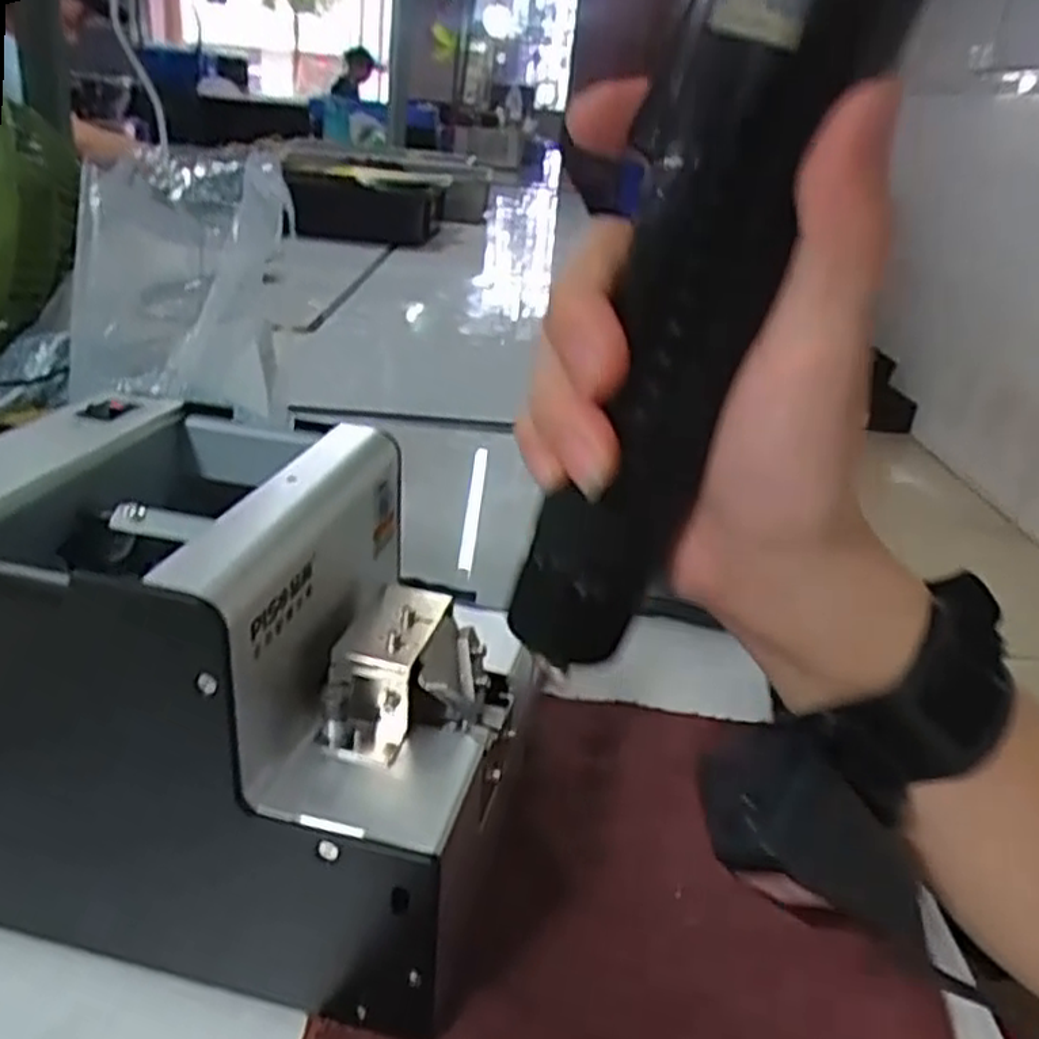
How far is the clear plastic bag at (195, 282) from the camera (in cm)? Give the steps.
Edges: (185, 150), (185, 400)
Actual size ≈ 13.1 cm
Size in the image = 400 - 150 = 250 px
Focal length ≈ 900 px
Distance = focal length × actual size / size in the image = 900 × 13.1 / 250 = 47.2 cm
